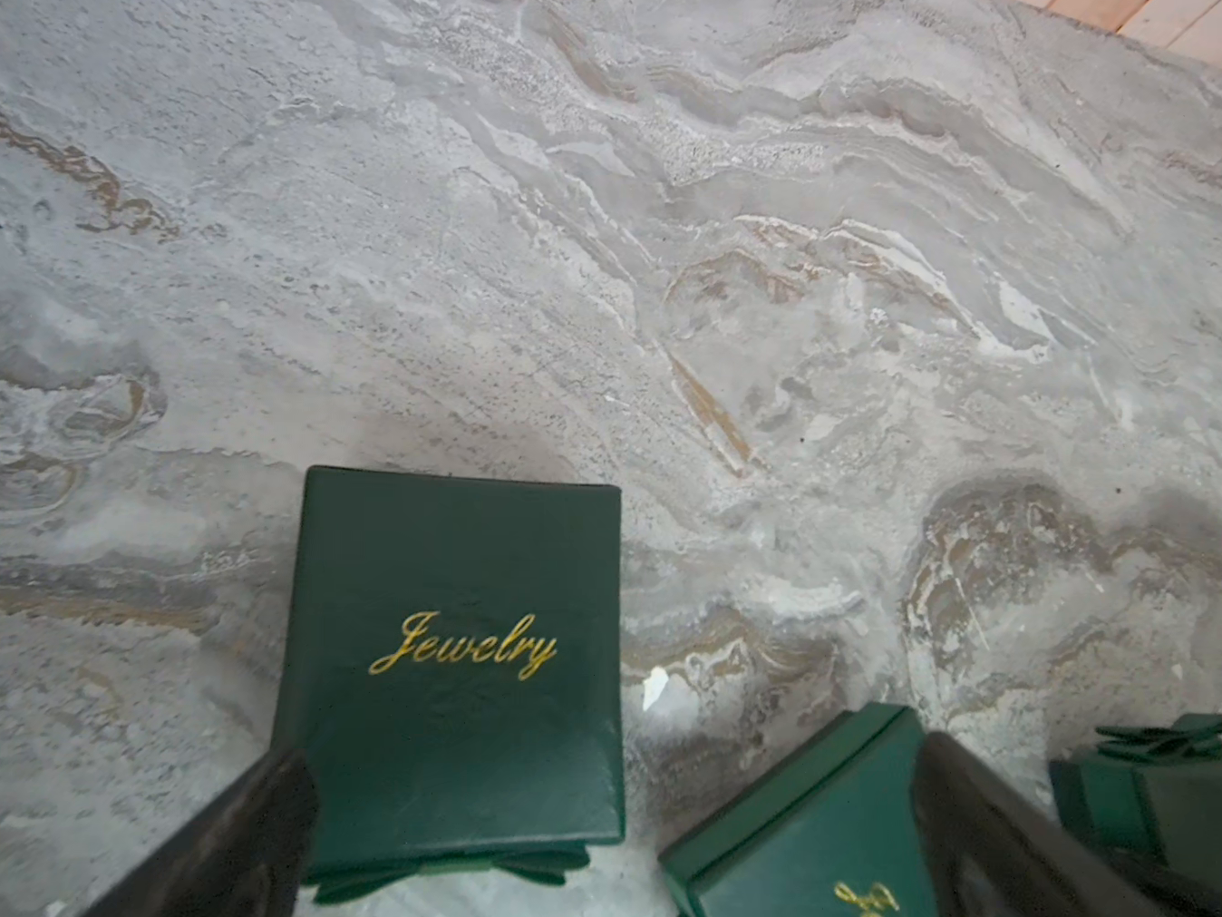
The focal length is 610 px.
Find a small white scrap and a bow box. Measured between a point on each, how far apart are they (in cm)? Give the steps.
Small white scrap: pixel (652, 687), depth ~ 19.7 cm
Bow box: pixel (453, 664), depth ~ 14.9 cm
Gap in the image plane ~ 5.7 cm
Depth gap = 19.7 - 14.9 = 4.8 cm
Distance = sqrt(gap in the image plane**2 + depth gap**2) = sqrt(5.7**2 + 4.8**2) = 7.5 cm
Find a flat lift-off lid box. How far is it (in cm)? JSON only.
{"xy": [791, 834], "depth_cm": 16.0}
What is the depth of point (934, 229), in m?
0.299
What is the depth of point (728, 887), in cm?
15.3
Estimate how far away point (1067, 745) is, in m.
0.233
